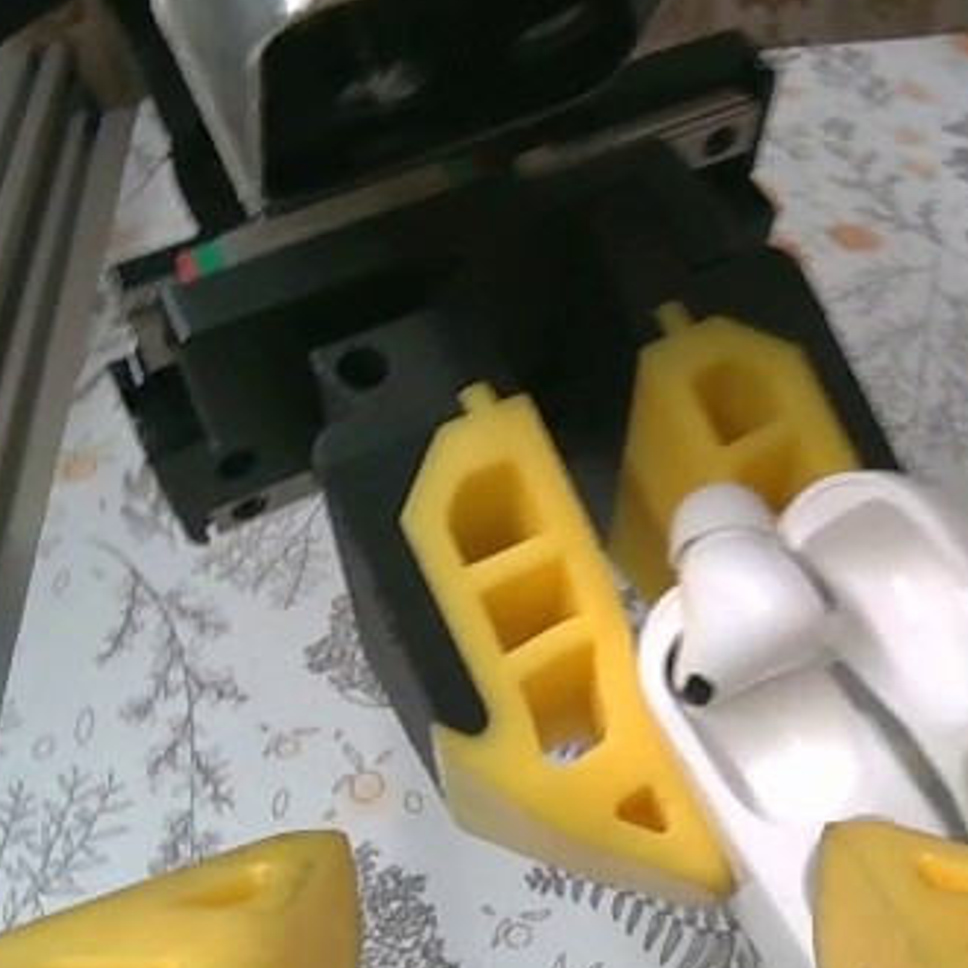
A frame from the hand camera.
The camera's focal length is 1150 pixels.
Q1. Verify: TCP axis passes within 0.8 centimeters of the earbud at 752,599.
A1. nope

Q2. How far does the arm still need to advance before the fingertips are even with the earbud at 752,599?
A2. 3.0 centimeters

